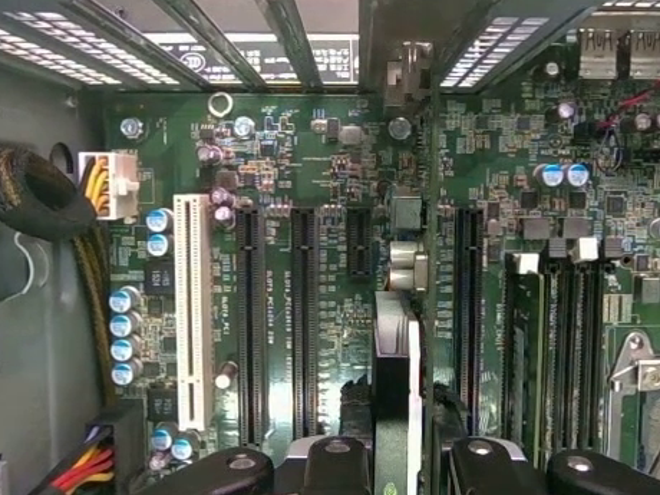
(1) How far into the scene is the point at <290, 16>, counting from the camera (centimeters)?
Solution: Depth: 12.3 cm.
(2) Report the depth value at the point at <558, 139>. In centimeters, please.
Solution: That's 20.6 cm.
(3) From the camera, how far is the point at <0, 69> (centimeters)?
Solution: It's roughly 16.5 cm from the lens.
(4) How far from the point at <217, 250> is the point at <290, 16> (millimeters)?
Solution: 111 mm
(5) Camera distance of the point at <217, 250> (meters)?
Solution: Depth: 0.216 m.
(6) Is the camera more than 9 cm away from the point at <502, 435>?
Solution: yes
